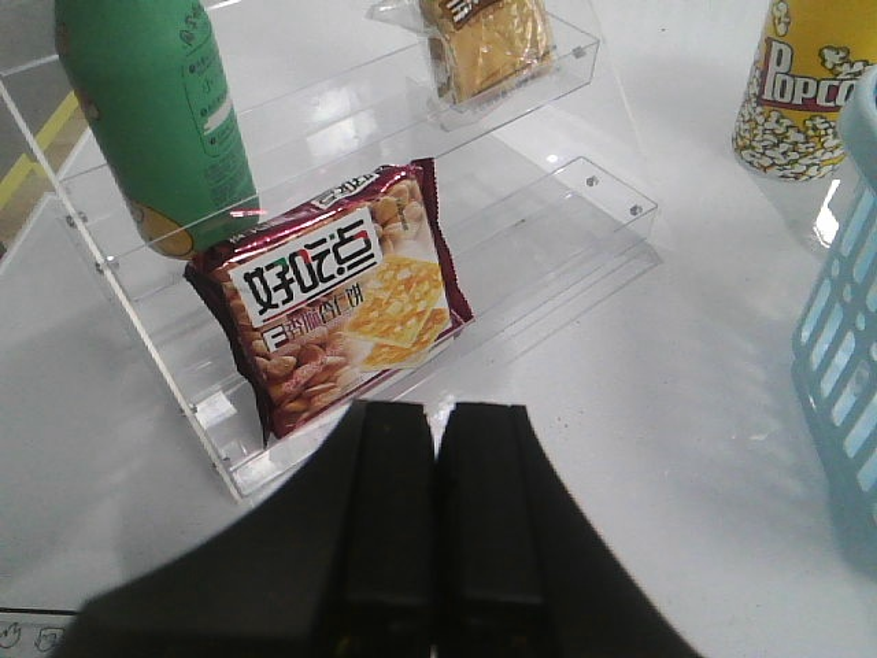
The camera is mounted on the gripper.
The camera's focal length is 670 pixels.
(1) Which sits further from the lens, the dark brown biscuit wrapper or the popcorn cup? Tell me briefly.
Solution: That's the popcorn cup.
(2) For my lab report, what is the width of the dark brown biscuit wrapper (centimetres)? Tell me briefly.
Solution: 13.8 cm, roughly.
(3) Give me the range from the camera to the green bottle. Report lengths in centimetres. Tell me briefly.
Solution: About 30.0 cm from the camera.
